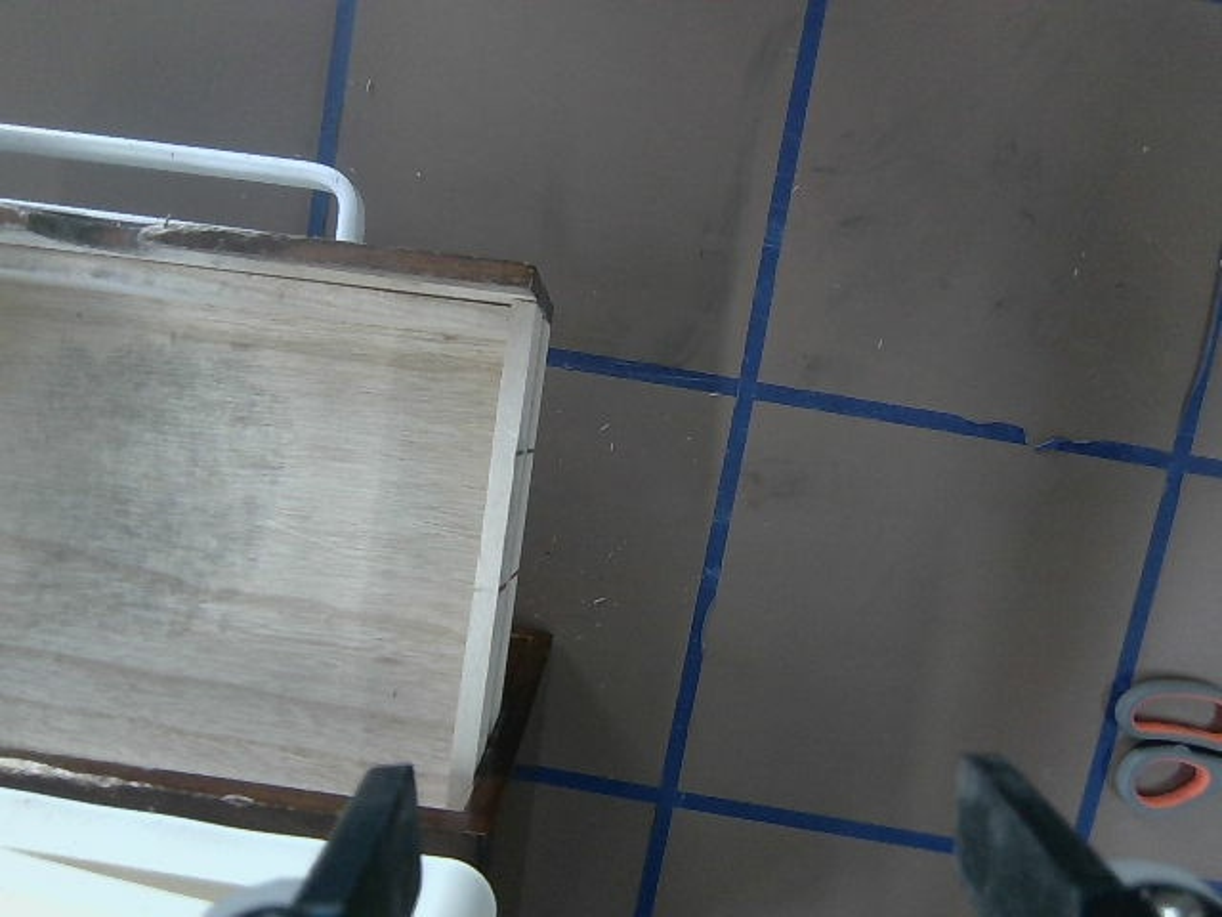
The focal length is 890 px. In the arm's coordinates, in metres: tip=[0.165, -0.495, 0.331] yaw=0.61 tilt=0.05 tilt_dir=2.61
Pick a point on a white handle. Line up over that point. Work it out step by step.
White handle: at (62, 144)
Going straight down, the gripper lands at: (655, 531)
Gap right in the image ≈ -0.227 m
Gap up in the image ≈ 0.176 m
Image right, in the arm's axes = (cos(yaw), sin(yaw)) = (cos(0.61), sin(0.61)) = (0.820, 0.573)
Image up, in the arm's axes = (-sin(yaw), cos(yaw)) = (-0.573, 0.820)
Move = gap right · image right + gap up · image up = -0.227 · (0.820, 0.573) + 0.176 · (-0.573, 0.820) = (-0.287, 0.014) m
Goal = tip + move = (0.165, -0.495) + (-0.287, 0.014) = (-0.122, -0.481) m
Distance to move = √((-0.287)² + 0.014²) = 0.287 m
Already lined up (within 0.02 m)? 0.287 ≥ 0.02, so no
